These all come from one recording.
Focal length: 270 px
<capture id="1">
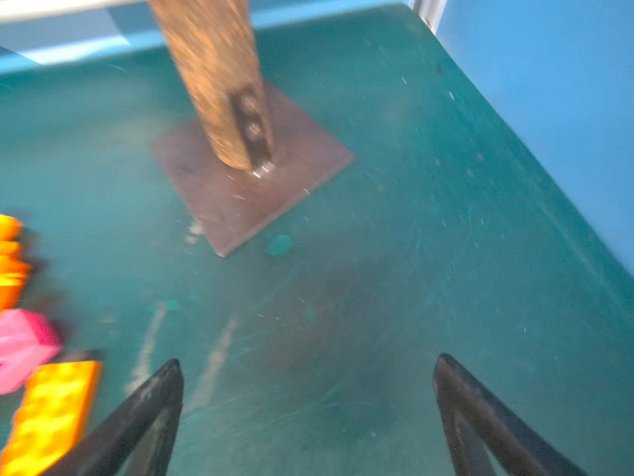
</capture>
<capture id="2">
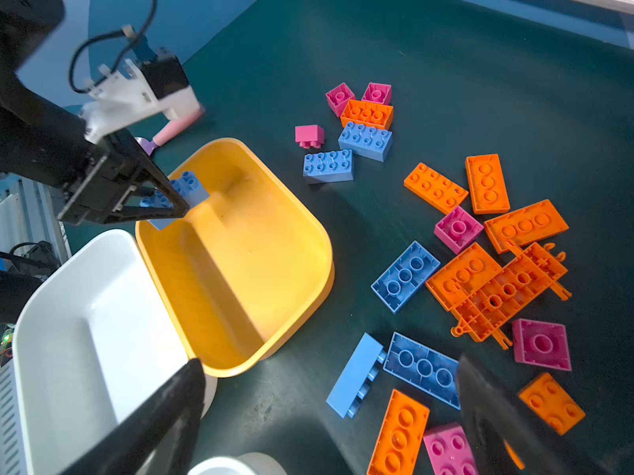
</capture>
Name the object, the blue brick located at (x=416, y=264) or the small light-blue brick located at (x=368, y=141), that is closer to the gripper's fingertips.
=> blue brick
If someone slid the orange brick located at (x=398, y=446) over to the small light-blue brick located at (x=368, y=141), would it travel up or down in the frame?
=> up
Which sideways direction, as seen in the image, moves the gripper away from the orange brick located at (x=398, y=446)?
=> left
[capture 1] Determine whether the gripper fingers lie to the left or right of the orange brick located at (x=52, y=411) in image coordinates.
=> right
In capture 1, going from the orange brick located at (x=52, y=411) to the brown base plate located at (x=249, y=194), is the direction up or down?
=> up
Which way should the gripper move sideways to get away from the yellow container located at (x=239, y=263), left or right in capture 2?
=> right
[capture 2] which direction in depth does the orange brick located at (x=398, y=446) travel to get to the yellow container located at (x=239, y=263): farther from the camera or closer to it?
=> farther
